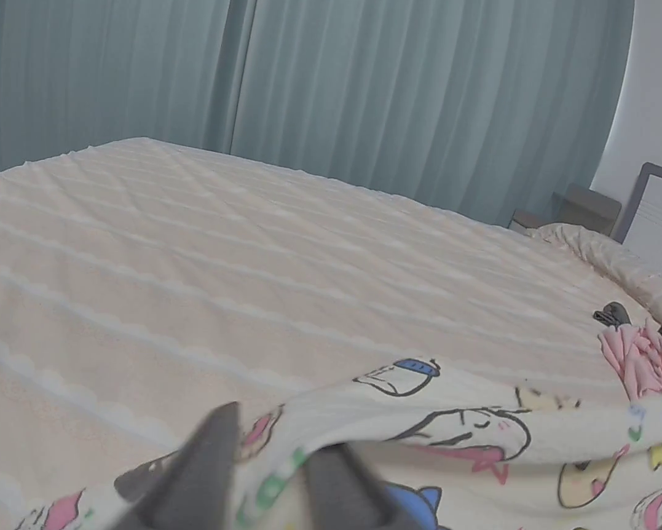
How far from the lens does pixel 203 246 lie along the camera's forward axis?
1.280 ft

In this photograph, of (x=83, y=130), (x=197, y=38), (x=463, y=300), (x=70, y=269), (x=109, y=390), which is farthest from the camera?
(x=83, y=130)

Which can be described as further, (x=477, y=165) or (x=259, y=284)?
(x=477, y=165)

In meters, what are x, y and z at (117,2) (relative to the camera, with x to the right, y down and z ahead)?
(-0.862, -1.133, 0.894)

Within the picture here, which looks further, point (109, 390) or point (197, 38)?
point (197, 38)

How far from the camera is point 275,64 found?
1.09 metres

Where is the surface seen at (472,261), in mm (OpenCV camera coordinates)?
(293, -6, 648)

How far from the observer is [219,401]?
0.20m

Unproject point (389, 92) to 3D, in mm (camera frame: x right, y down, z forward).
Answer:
(248, -662, 1153)

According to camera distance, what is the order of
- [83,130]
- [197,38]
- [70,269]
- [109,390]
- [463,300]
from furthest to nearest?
[83,130]
[197,38]
[463,300]
[70,269]
[109,390]

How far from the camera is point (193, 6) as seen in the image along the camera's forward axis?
0.95 m

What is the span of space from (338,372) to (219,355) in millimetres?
101

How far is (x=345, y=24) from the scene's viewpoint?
3.389 ft

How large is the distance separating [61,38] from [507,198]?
2.25m

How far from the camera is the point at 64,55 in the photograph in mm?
958

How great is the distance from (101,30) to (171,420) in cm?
161.8

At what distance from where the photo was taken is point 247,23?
100.5 cm

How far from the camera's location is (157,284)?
28.9 cm

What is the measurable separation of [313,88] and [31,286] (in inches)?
46.59

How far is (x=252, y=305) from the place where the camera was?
31.4 cm

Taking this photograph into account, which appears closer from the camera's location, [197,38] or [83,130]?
[197,38]

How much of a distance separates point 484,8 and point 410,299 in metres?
1.31

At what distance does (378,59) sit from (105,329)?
1275 millimetres
